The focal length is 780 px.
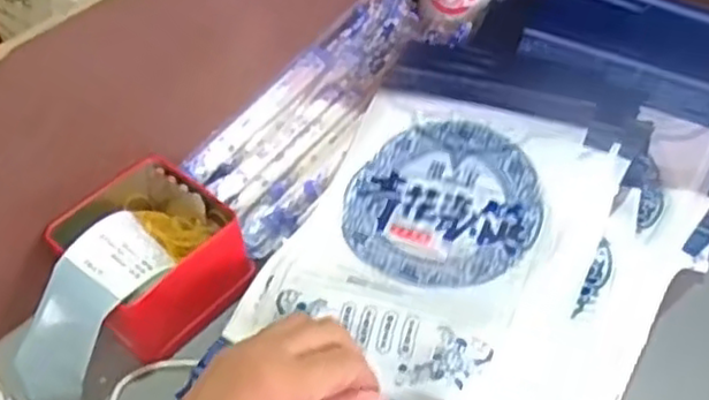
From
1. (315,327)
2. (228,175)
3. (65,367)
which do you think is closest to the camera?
(315,327)

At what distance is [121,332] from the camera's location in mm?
455

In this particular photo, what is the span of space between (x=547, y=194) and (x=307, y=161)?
16.8 cm

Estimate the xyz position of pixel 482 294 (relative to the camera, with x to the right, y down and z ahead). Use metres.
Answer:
(0.075, 0.055, 0.461)

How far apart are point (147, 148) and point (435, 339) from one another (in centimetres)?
23.8

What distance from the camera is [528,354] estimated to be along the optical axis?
432 millimetres

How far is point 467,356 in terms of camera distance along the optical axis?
0.42 m

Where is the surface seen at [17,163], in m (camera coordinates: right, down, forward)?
(-0.202, -0.022, 0.461)

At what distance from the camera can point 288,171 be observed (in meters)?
0.56

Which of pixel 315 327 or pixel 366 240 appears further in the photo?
pixel 366 240

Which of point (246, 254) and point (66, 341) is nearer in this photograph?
point (66, 341)

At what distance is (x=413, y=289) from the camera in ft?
1.52

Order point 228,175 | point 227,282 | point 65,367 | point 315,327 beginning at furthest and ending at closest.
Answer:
point 228,175 > point 227,282 > point 65,367 > point 315,327

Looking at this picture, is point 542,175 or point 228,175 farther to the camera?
point 228,175

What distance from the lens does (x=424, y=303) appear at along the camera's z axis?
0.45 m

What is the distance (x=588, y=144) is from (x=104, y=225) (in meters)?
0.31

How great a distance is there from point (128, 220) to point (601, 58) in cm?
34.6

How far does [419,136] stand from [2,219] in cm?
27.5

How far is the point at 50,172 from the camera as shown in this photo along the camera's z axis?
0.48 m

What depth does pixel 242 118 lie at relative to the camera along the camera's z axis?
22.84 inches

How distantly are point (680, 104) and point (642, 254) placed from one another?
12.7cm

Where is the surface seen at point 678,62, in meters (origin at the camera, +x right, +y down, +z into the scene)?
(0.230, -0.097, 0.561)

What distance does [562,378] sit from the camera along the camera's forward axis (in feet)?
1.39
